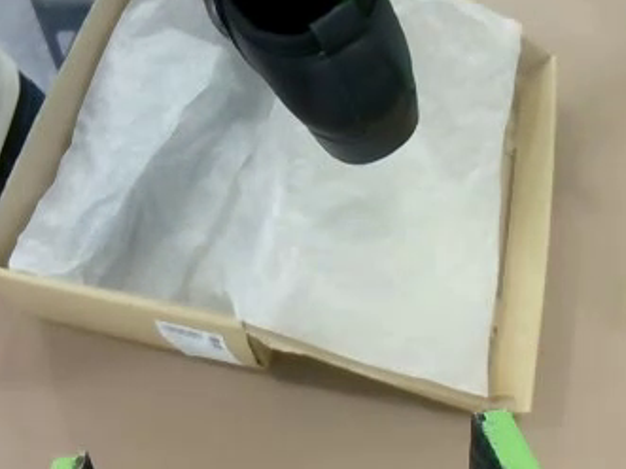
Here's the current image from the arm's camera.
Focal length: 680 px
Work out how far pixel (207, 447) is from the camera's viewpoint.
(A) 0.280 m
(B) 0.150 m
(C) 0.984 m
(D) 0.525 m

(D)

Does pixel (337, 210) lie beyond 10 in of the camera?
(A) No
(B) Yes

(B)

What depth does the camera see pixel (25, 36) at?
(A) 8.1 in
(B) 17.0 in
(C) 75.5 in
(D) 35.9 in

(C)

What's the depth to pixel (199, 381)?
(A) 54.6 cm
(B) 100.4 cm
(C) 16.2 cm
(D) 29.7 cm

(A)

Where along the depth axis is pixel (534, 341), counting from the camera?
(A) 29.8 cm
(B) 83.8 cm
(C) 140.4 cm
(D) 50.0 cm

(D)

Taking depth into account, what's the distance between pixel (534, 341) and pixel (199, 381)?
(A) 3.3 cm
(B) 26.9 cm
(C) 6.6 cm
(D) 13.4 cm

(B)

